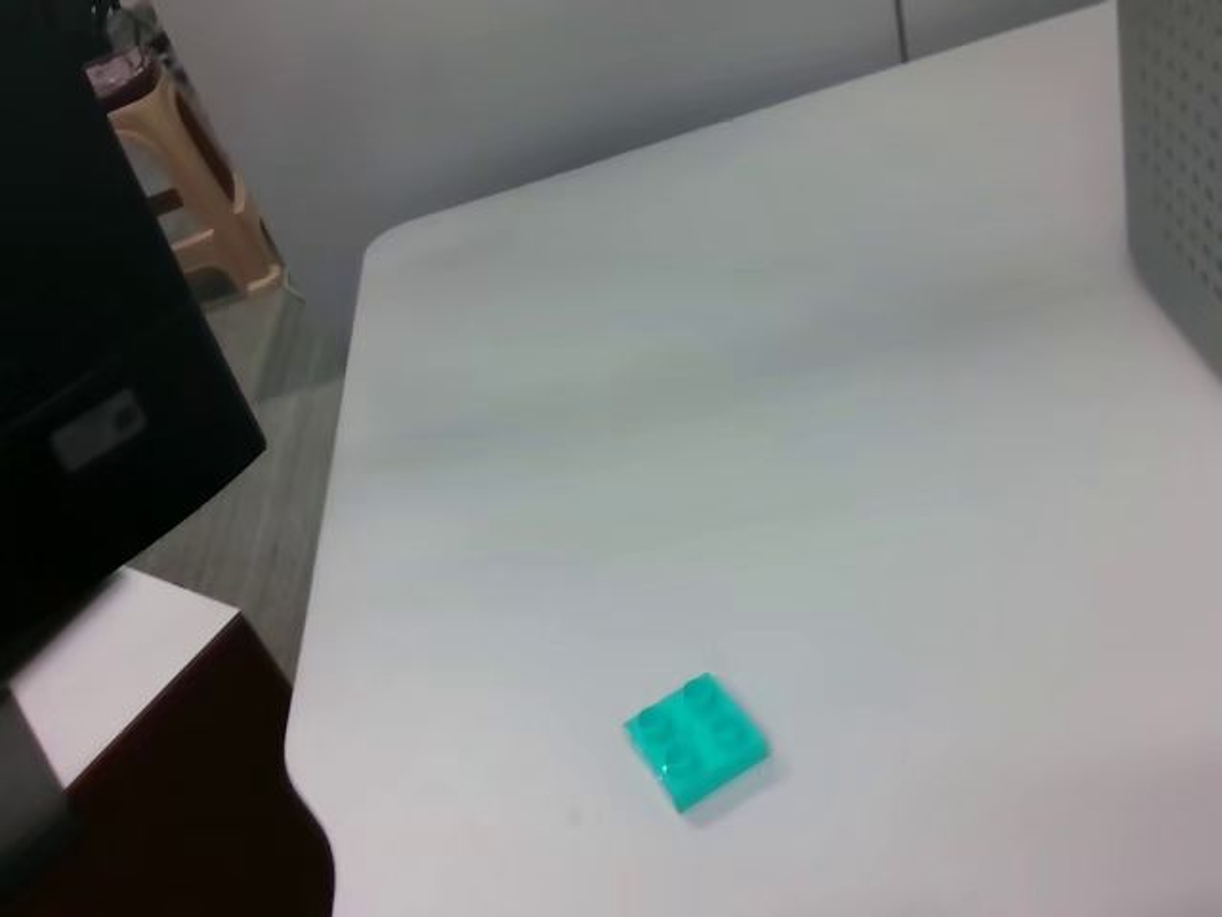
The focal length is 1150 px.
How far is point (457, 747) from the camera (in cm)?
36.6
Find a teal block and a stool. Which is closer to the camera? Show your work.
Teal block: at (697, 744), depth ~ 33.0 cm
Stool: at (180, 165), depth ~ 230.7 cm
Comparison: 33.0 < 230.7
Closer to the camera: teal block
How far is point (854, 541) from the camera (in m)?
0.385
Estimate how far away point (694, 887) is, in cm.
30.6
